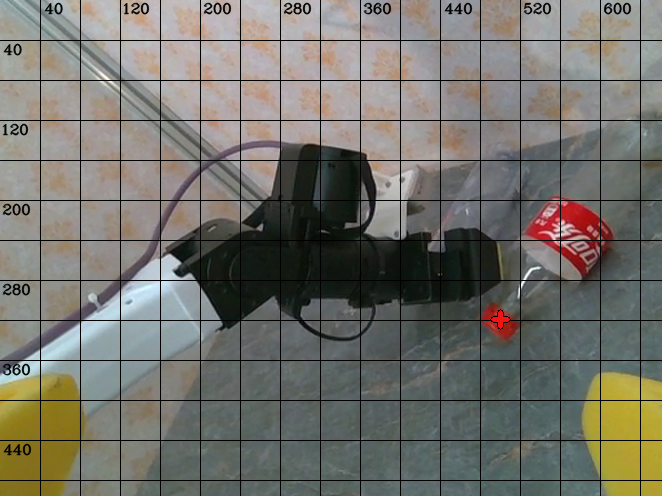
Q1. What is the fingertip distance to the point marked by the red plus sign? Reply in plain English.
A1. That's about 36.4 centimetres.

